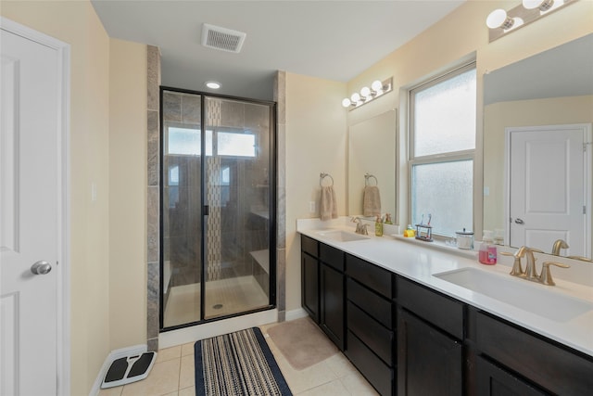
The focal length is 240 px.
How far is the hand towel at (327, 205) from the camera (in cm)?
260.7
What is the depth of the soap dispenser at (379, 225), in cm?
231.1
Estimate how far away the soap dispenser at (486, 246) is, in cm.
144.9
